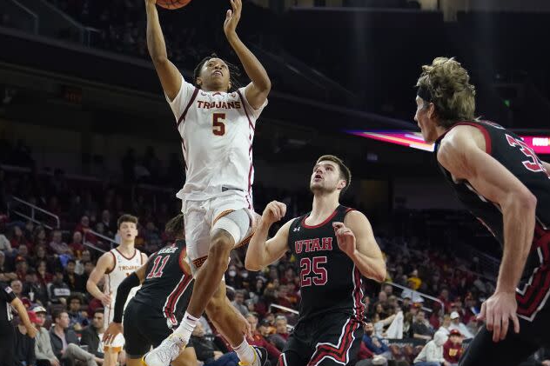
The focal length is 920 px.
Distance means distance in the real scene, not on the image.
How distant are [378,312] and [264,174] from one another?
12.3m

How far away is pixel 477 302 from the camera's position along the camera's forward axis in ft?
76.7

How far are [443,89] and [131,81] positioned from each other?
18.4 m

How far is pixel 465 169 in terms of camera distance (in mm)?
3996

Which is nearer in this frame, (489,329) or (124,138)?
(489,329)

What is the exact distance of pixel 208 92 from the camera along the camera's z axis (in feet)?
22.9

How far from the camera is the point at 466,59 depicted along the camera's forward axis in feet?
102

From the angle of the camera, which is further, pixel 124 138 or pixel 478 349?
pixel 124 138

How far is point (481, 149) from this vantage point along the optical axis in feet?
13.2

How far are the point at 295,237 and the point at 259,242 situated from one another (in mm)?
249

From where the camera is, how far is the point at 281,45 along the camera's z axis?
30776 mm

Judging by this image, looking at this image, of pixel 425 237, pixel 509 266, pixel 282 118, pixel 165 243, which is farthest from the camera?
pixel 425 237

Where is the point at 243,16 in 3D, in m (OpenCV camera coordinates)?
(-1.03, -5.39, 29.99)

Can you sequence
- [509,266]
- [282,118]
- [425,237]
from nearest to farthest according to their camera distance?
[509,266]
[282,118]
[425,237]

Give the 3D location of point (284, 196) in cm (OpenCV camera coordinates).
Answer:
(28, 39, 2792)

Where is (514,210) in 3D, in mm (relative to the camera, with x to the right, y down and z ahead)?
(980, 114, 3755)

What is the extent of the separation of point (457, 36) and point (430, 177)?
5.04 metres

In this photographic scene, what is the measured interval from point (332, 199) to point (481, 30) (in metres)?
27.6

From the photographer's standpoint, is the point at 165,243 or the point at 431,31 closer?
the point at 165,243

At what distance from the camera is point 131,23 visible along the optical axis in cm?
2461

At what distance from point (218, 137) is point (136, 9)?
63.6 feet

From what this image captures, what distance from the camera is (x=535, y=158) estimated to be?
4.18 metres

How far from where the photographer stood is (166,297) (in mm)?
8588
